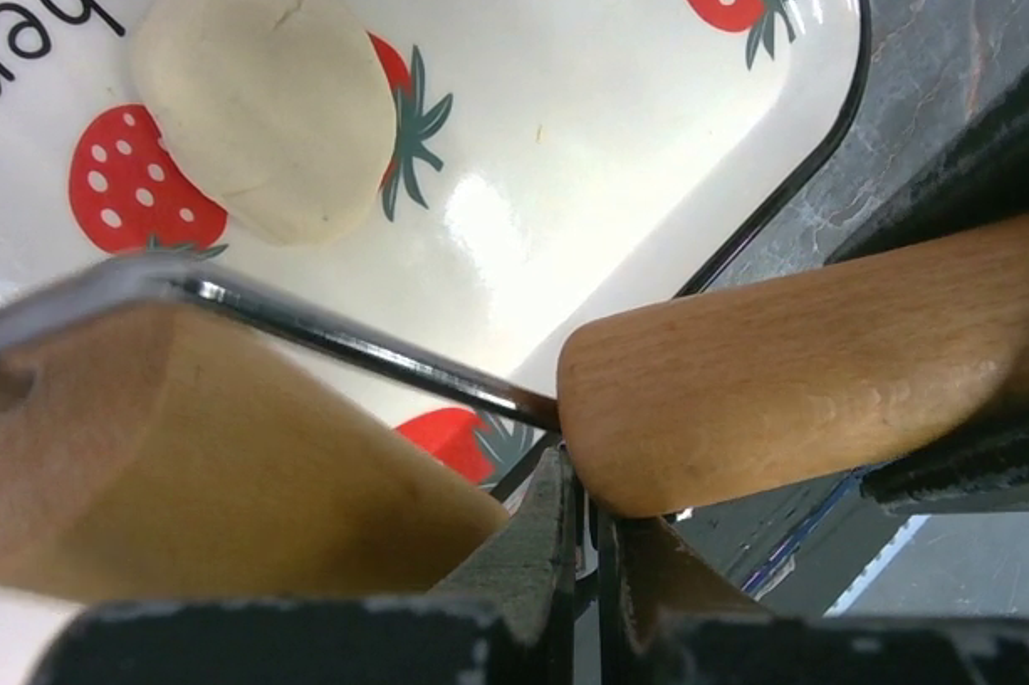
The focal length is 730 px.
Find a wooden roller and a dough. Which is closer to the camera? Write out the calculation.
Wooden roller: pixel (759, 386), depth: about 8.8 cm
Dough: pixel (261, 78), depth: about 17.3 cm
Depths: 8.8 < 17.3
Answer: wooden roller
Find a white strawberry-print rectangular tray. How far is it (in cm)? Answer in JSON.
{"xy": [621, 94], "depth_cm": 22.1}
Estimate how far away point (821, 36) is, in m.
0.24
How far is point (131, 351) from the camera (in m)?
0.08
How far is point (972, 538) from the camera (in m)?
0.40
